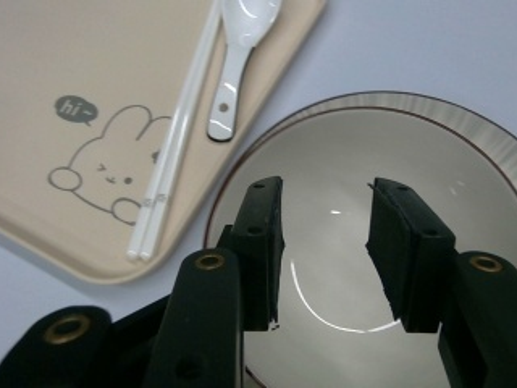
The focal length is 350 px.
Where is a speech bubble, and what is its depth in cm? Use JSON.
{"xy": [76, 107], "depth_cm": 23.0}
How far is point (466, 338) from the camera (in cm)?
6.7
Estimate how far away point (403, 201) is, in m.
0.089
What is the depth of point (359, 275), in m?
0.191
